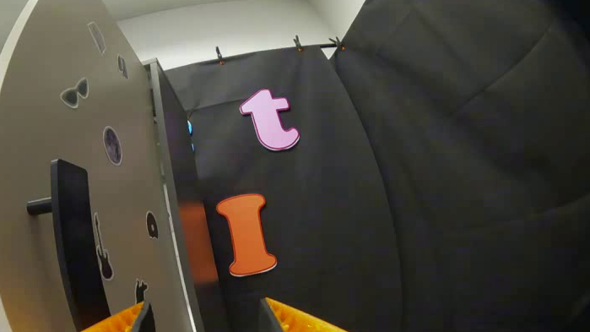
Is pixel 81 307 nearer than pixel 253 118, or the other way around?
pixel 81 307

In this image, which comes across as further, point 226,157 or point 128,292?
point 226,157

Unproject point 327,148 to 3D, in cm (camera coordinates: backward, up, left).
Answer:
(-90.1, 6.6, -11.2)

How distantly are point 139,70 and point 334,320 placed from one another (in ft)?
2.973

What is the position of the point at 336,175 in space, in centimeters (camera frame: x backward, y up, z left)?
(-87.4, -3.2, -13.6)

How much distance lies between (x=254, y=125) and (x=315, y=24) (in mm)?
1678

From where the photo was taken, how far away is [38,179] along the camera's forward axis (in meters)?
0.093

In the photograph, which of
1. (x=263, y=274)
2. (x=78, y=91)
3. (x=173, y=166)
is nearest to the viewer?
(x=78, y=91)

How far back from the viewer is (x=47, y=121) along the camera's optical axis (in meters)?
0.111

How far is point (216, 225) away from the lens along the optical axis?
2.510ft

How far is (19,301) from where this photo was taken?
53 millimetres

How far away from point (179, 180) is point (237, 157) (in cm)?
45.4

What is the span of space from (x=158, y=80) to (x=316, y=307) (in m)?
0.810

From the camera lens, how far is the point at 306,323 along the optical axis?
4.24 inches

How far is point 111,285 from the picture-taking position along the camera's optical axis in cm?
14.0

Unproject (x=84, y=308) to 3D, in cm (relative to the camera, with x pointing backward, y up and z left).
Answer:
(-8.1, -7.7, 9.1)

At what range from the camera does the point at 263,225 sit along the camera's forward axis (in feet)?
2.630

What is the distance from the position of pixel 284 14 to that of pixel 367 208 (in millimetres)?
1989

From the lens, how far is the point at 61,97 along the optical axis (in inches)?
5.13

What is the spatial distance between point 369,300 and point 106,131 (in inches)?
34.04

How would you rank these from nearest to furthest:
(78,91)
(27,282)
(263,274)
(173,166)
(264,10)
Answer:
(27,282), (78,91), (173,166), (263,274), (264,10)

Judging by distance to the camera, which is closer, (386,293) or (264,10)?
(386,293)

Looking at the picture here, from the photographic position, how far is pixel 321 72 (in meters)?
1.005
